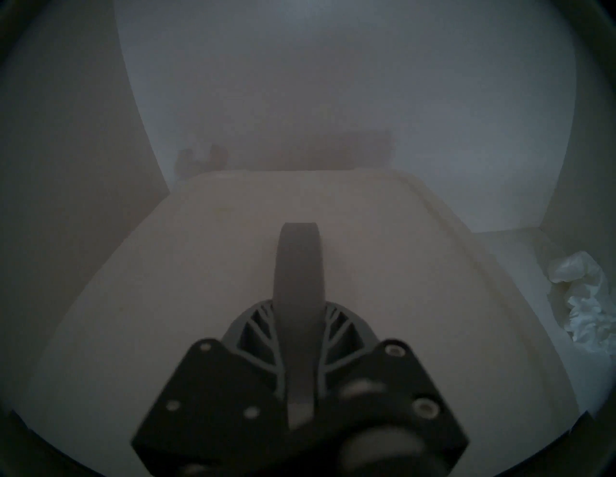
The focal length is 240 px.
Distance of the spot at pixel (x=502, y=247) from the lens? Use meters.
Roughly 0.516 m.
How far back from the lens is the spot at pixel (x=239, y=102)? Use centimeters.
Roughly 40.1 cm from the viewpoint.
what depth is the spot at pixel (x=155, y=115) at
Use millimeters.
The depth is 406 mm.
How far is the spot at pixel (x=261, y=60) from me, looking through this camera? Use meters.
Roughly 0.360 m.
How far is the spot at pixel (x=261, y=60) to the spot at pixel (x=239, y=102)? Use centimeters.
Straight line: 8.1 cm.
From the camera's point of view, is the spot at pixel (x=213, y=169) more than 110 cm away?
No.
